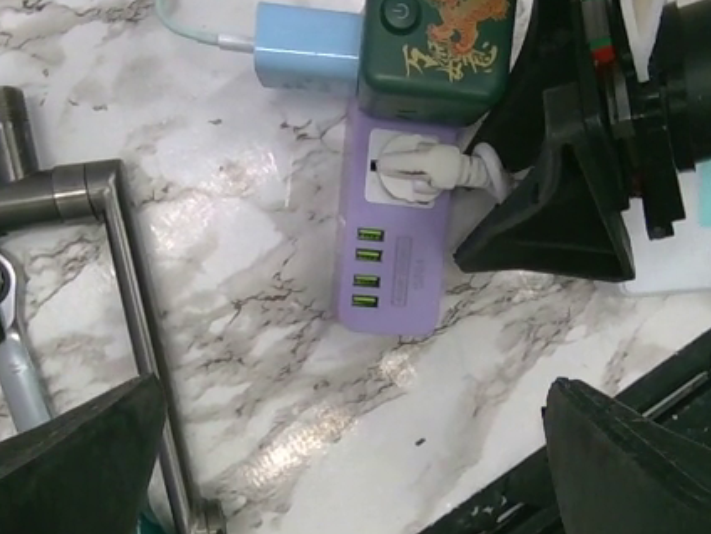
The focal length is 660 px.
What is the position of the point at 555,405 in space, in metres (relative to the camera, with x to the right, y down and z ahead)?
(0.043, 0.029, 0.136)

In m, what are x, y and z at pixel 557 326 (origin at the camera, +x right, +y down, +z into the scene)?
(0.111, 0.033, 0.355)

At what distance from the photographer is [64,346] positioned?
1.071 ft

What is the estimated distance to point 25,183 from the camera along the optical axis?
0.299 m

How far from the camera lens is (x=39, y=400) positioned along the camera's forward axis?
32.1 cm

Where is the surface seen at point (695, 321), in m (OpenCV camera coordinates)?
(0.195, 0.031, 0.365)

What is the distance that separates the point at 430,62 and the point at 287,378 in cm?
17.3

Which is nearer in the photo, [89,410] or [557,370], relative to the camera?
[89,410]

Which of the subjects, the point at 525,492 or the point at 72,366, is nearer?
the point at 72,366

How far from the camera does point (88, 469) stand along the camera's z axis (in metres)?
0.111

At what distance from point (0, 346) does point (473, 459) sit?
246 millimetres

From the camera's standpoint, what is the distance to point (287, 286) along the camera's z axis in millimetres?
338

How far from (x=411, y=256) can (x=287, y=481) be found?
137 millimetres

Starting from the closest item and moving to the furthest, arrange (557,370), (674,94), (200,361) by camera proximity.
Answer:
1. (674,94)
2. (200,361)
3. (557,370)

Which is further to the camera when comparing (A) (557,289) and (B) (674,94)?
(A) (557,289)

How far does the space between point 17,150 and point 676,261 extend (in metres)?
0.314

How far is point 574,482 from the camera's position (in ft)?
0.401

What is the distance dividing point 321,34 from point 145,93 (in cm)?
10.9

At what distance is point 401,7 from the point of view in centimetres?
24.7

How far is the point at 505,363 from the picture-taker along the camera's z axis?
1.157 ft

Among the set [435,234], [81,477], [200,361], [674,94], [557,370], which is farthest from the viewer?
[557,370]

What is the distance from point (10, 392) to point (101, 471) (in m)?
0.235

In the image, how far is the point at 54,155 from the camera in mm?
323
